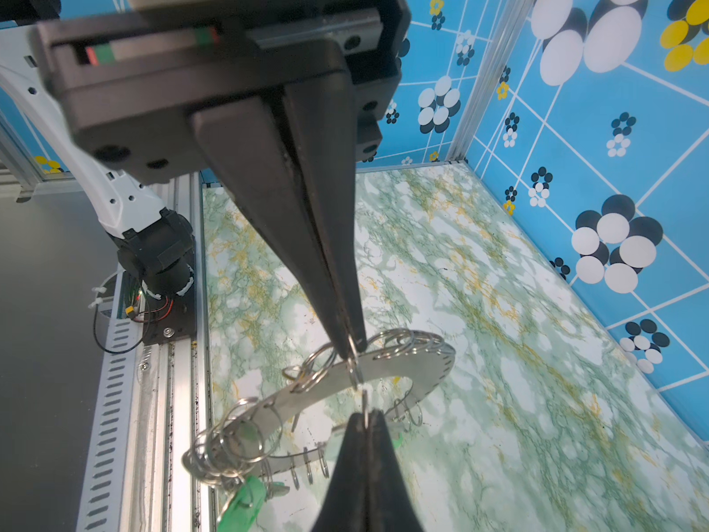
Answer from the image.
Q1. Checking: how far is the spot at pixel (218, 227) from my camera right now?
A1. Roughly 23.7 in.

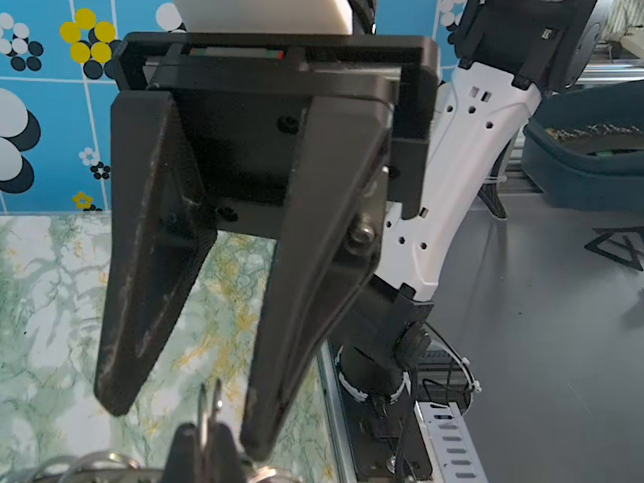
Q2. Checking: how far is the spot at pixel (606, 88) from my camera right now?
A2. Roughly 34.8 in.

